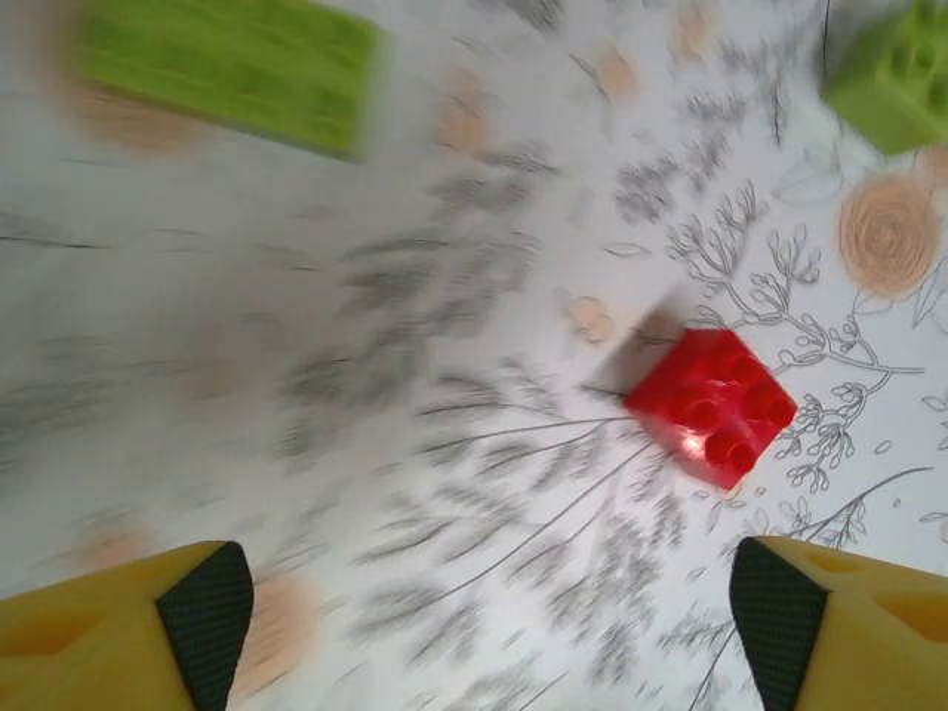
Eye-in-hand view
forward distance from the gripper tips along the approach axis to the red two-by-two brick	6 cm
L/R offset from the gripper to the red two-by-two brick	Right 6 cm
